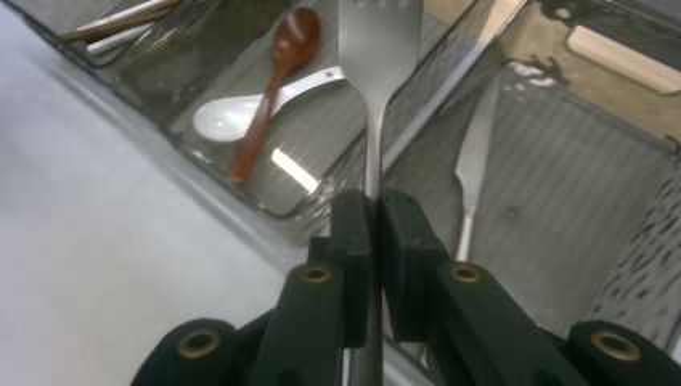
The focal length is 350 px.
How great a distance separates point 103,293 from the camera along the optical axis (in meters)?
0.251

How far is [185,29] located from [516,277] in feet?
0.970

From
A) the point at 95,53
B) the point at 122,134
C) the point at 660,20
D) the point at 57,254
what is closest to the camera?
the point at 660,20

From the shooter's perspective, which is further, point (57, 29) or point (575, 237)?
point (57, 29)

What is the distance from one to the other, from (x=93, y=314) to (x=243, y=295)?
0.352 ft

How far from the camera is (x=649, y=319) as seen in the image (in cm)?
18.1

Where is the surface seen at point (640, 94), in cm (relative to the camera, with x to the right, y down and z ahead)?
(22.7, -7.5, 26.2)

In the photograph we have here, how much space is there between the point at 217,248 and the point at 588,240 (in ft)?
0.886

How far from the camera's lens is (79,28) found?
1.126 ft

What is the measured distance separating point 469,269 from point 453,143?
0.747ft

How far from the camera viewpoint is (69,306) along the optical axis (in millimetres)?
249

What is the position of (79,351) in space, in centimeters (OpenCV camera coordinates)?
(-17.9, 10.9, 23.8)

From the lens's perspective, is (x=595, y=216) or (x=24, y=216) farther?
(x=24, y=216)

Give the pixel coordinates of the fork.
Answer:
(373, 89)

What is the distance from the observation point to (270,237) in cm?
26.1

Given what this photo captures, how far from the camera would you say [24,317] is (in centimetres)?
24.7

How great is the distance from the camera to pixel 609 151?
272 mm

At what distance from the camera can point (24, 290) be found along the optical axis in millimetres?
255
